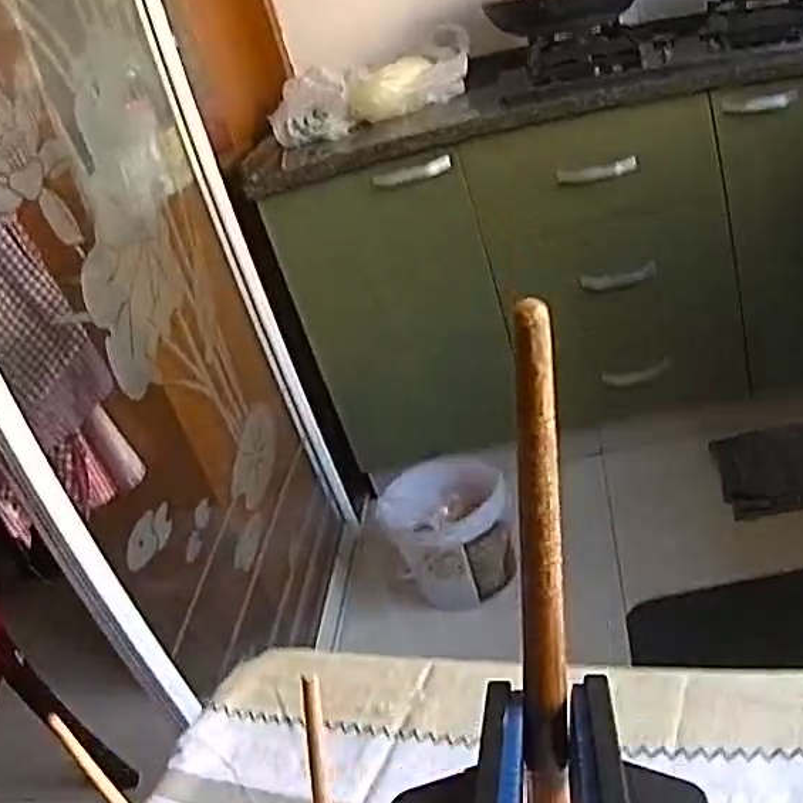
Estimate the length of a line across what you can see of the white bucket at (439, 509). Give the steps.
Physical size ≈ 28.7 cm
Edges: (419, 464), (495, 592)
Size in pixels = √((495 − 419)² + (592 − 464)²) = 149 px
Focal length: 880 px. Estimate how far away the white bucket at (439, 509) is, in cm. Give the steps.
Depth = focal length × physical size / size in pixels = 880 × 28.7 / 149 = 169.5 cm
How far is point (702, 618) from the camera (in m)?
1.47
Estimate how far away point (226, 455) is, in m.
1.35
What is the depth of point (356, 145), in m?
1.50
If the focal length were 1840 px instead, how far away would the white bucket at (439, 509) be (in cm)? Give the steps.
Depth = focal length × physical size / size in pixels = 1840 × 28.7 / 149 = 354.4 cm
